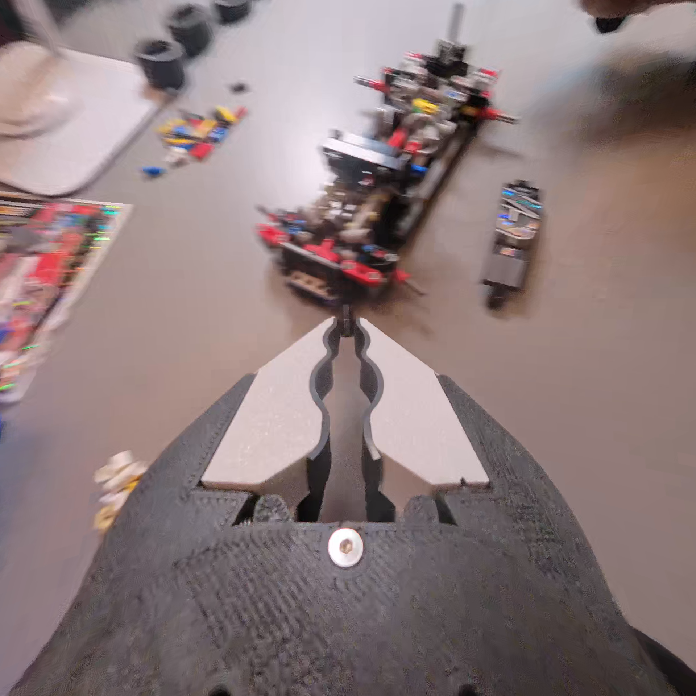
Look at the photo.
Question: how far away is the surface at x=680, y=649 from the surface at x=435, y=90
Measure in centimetres.
Answer: 35.2 cm.

Question: Is the surface at x=173, y=552 at a shallower depth than the surface at x=683, y=550?
Answer: Yep.

Question: which one is more distant the surface at x=435, y=90 or the surface at x=528, y=356
Answer: The surface at x=435, y=90.

Question: Could you check if the surface at x=595, y=422 is closer to the camera than 8 cm?
Answer: Nope.

